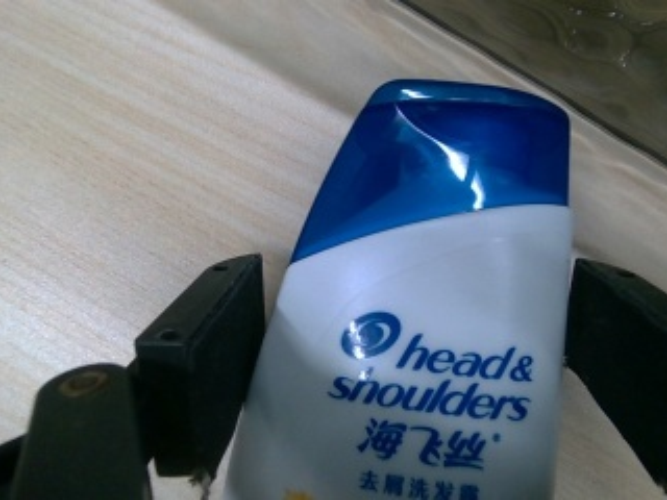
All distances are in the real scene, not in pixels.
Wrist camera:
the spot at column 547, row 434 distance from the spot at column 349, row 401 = 1.1 inches
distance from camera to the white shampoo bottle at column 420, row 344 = 2.5 inches
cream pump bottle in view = 0
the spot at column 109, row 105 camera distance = 4.5 inches
